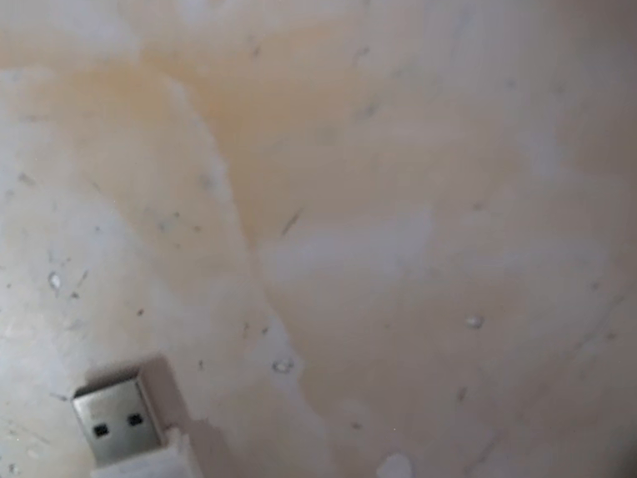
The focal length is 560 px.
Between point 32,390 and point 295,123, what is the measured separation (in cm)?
5.9

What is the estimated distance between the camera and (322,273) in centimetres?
8.9

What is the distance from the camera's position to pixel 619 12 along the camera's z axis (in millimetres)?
89

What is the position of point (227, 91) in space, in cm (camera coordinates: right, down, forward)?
(-1.4, -1.9, 8.2)

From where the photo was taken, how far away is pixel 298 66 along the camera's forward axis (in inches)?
3.27

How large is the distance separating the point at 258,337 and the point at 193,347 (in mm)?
11

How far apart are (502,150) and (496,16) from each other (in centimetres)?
1.6

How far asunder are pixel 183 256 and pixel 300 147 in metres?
0.023

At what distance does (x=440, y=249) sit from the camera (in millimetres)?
92

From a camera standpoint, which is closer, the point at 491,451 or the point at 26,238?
the point at 26,238

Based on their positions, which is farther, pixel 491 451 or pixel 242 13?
pixel 491 451

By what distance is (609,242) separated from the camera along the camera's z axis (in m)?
0.096

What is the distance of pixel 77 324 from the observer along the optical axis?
84mm

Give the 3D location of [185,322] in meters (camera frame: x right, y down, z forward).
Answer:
(-0.022, 0.012, 0.087)

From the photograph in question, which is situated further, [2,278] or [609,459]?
[609,459]

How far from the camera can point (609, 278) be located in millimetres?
97

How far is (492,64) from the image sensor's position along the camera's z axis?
0.287 ft

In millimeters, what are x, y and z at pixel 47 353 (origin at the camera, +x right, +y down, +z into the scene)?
(-45, 17, 84)

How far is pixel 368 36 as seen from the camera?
8.4 cm

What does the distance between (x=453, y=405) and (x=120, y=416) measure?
5.4cm

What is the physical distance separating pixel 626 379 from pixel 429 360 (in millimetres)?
30
